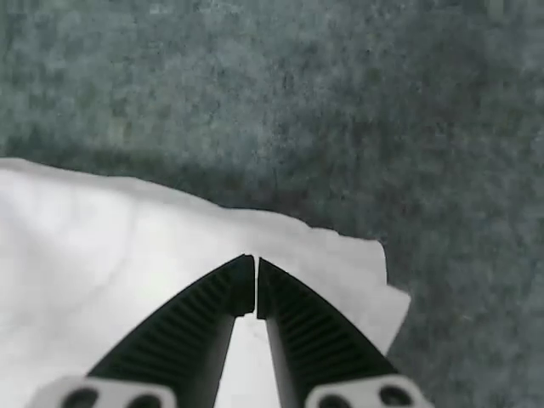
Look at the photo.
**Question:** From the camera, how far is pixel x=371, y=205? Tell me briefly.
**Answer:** Pixel x=371, y=205 has a depth from the camera of 6.7 inches.

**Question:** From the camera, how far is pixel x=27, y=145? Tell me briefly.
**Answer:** Pixel x=27, y=145 has a depth from the camera of 6.4 inches.

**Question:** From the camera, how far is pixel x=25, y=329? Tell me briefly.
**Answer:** Pixel x=25, y=329 has a depth from the camera of 6.7 inches.

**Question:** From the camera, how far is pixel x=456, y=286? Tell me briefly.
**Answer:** Pixel x=456, y=286 has a depth from the camera of 6.9 inches.

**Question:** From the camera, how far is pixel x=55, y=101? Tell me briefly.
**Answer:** Pixel x=55, y=101 has a depth from the camera of 6.3 inches.

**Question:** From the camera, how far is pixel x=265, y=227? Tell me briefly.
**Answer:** Pixel x=265, y=227 has a depth from the camera of 5.7 inches.

